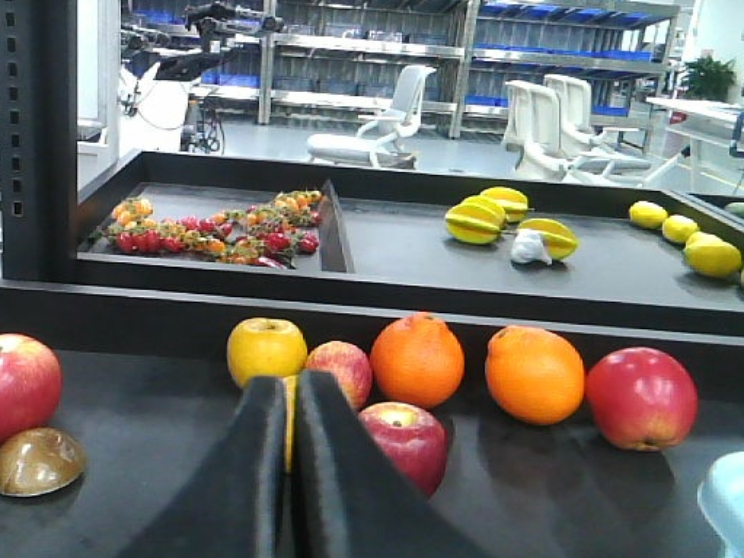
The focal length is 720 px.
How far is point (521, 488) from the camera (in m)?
0.61
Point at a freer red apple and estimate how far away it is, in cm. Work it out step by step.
Location: (405, 431)
Endpoints: (377, 404), (445, 472)
Apparent size = √((445 - 377)² + (472 - 404)²) = 96 px
Real size ≈ 7.2 cm
Depth = focal length × real size / apparent size = 720 × 7.2 / 96 = 54.0 cm
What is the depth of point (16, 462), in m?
0.54
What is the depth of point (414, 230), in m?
1.34
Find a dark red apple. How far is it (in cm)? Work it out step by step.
Location: (642, 397)
Endpoints: (641, 347), (641, 449)
Apparent size = 449 - 347 = 102 px
Real size ≈ 9.2 cm
Depth = focal length × real size / apparent size = 720 × 9.2 / 102 = 64.9 cm
